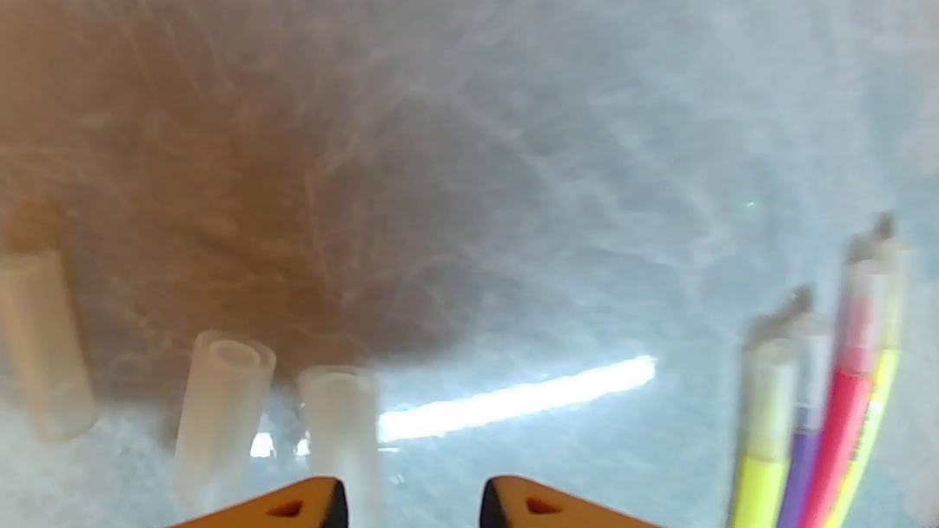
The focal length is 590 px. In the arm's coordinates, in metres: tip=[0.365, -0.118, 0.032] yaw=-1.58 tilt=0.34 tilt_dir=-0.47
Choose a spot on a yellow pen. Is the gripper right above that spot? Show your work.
Yellow pen: at (770, 363)
Where the gripper would land: (350, 403)
Gap right in the picture ~ 0.114 m
Gap up in the picture ~ -0.005 m (measured parallel to the ground, though from here the point appears above the landing spot)
Picture right, in the arm's axes = (cos(yaw), sin(yaw)) = (cos(-1.58), sin(-1.58)) = (-0.009, -1.000)
Picture up, in the arm's axes = (-sin(yaw), cos(yaw)) = (1.000, -0.009)
Move = gap right * picture right + gap up * picture up = 0.114 * (-0.009, -1.000) + (-0.005) * (1.000, -0.009) = (-0.006, -0.114) m
Target = tip + move = (0.365, -0.118) + (-0.006, -0.114) = (0.359, -0.232) m
Length of the move = sqrt((-0.006)**2 + (-0.114)**2) = 0.114 m
Lined up (within 0.02 m)? 0.114 >= 0.02, so no
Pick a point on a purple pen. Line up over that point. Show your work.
Purple pen: at (813, 335)
Where the gripper would land: (350, 403)
Gap right in the picture ~ 0.135 m
Gap up in the picture ~ 0.000 m
Picture right, in the arm's axes = (cos(yaw), sin(yaw)) = (cos(-1.58), sin(-1.58)) = (-0.009, -1.000)
Picture up, in the arm's axes = (-sin(yaw), cos(yaw)) = (1.000, -0.009)
Move = gap right * picture right + gap up * picture up = 0.135 * (-0.009, -1.000) + 0.000 * (1.000, -0.009) = (-0.001, -0.135) m
Target = tip + move = (0.365, -0.118) + (-0.001, -0.135) = (0.364, -0.253) m
Length of the move = sqrt((-0.001)**2 + (-0.135)**2) = 0.135 m
Lined up before moving (within 0.02 m)? 0.135 >= 0.02, so no
